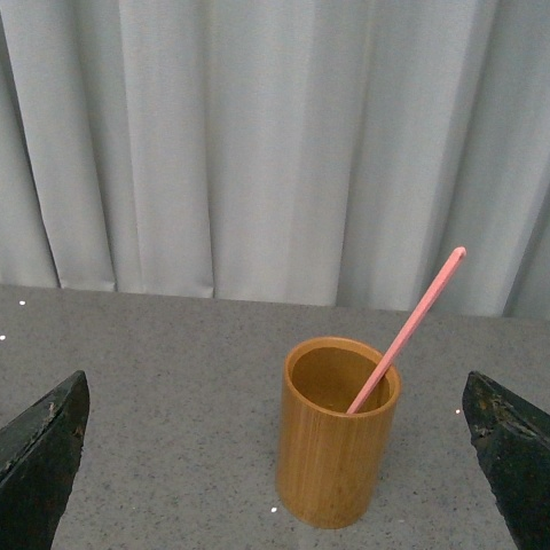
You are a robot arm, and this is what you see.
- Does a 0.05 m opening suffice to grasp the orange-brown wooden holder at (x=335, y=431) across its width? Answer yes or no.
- no
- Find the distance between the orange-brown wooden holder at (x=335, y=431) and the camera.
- approx. 0.302 m
